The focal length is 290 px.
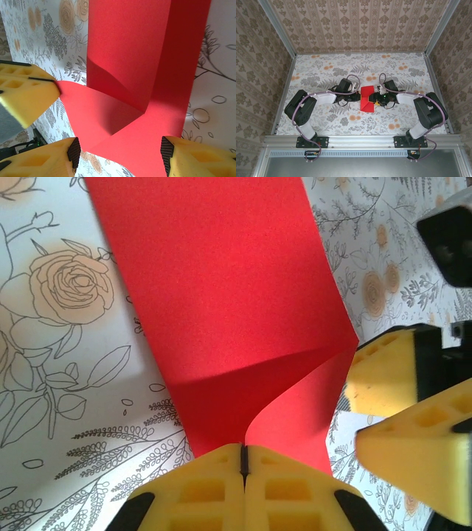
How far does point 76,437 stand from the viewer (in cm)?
10.1

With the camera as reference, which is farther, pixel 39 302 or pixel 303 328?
pixel 303 328

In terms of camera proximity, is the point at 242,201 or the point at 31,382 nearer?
the point at 31,382

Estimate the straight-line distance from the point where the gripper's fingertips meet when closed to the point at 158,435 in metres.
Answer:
0.04

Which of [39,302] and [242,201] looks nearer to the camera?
[39,302]

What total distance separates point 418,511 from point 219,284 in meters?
0.32

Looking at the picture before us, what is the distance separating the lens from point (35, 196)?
0.310 ft

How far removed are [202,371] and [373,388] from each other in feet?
0.36

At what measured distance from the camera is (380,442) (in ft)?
0.36

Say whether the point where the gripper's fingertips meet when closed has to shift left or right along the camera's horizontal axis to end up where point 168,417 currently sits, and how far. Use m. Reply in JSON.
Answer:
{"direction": "left", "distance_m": 0.031}

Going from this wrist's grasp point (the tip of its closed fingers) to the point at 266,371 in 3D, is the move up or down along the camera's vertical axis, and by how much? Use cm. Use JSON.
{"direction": "up", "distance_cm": 2.6}

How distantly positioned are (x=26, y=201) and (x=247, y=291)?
3.44 inches

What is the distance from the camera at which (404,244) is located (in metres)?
0.28

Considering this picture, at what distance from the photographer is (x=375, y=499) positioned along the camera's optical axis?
9.28 inches

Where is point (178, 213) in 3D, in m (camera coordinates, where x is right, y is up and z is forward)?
(-0.025, 0.059, 0.120)

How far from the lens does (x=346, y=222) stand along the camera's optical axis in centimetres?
21.5

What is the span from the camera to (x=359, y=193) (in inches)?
8.96

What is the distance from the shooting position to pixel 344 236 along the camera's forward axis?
21.2 centimetres

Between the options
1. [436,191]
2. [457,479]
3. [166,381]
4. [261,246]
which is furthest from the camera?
[436,191]

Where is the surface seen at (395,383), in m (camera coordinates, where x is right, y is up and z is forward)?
(0.094, -0.017, 0.171)

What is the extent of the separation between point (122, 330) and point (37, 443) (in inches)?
1.87

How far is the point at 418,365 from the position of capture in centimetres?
16.8

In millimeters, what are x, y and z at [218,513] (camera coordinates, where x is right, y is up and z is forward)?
(-4, -31, 56)

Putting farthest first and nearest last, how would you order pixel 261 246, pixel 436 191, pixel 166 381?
pixel 436 191, pixel 261 246, pixel 166 381

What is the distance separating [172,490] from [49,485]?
0.06 meters

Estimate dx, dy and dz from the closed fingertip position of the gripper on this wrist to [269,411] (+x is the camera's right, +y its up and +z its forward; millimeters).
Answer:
(13, 8, 41)

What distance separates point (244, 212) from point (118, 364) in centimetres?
9.1
